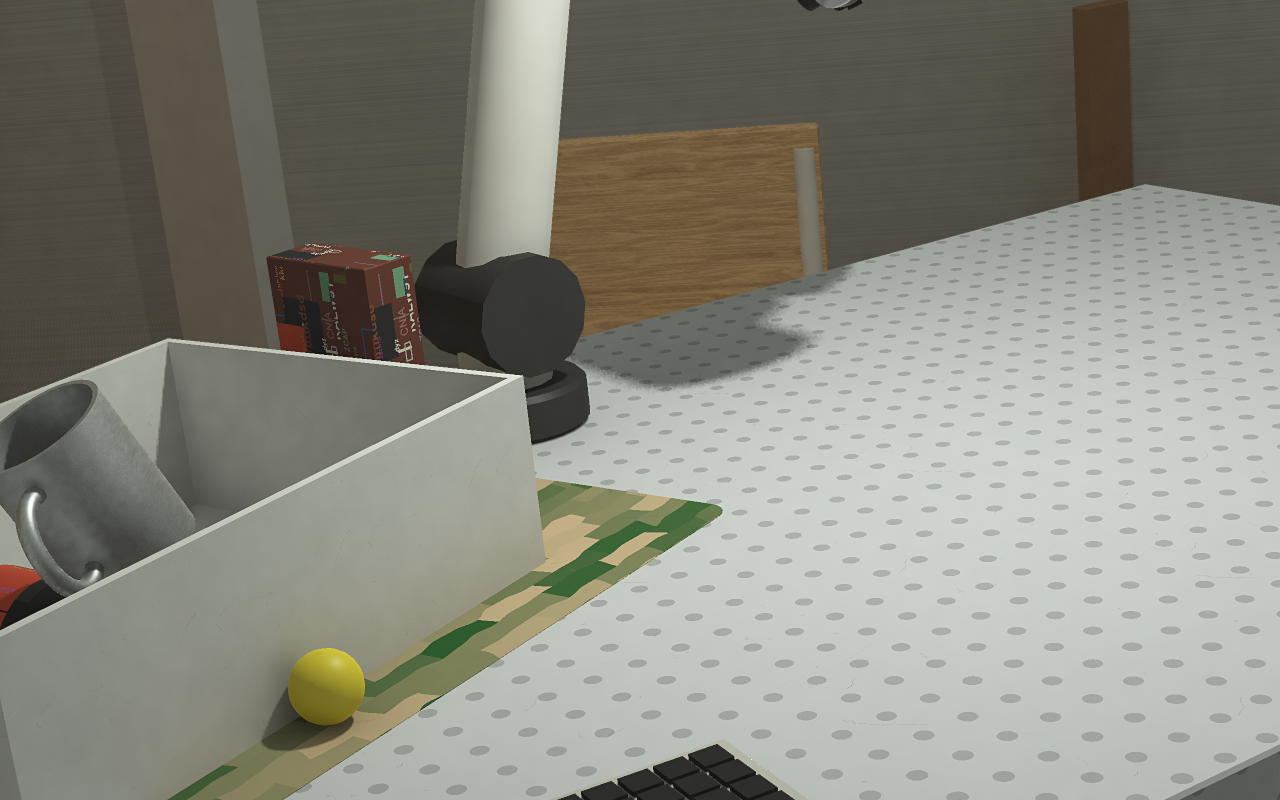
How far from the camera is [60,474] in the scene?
1.015 m

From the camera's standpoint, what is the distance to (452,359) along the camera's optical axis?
453.2 cm

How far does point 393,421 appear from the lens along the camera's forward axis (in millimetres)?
1290

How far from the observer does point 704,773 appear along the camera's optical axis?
953mm

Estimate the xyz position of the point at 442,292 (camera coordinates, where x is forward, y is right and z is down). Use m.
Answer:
(1.484, -0.142, -0.077)

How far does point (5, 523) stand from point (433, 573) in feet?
0.984

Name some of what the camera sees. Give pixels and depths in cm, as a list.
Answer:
- mug [83, 489]: 102.3 cm

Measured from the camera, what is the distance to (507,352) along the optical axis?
4.788 feet

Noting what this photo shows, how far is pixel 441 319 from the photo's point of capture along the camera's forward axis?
4.877 ft

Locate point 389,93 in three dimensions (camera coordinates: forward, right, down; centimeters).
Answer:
(436.4, -52.9, -64.8)

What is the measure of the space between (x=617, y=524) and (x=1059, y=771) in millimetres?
423

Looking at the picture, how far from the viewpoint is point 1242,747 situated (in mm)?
961

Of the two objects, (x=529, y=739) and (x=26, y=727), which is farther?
(x=529, y=739)

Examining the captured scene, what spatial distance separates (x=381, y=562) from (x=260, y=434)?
0.852 feet

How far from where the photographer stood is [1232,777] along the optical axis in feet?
3.095

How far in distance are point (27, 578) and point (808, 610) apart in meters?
0.427

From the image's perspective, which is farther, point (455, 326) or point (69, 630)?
point (455, 326)

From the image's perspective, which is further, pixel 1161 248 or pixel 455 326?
pixel 1161 248
